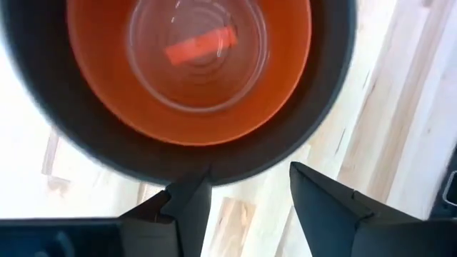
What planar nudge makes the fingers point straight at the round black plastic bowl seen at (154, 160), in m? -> left 0.048 metres, up 0.002 metres
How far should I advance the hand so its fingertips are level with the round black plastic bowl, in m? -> 0.007 metres
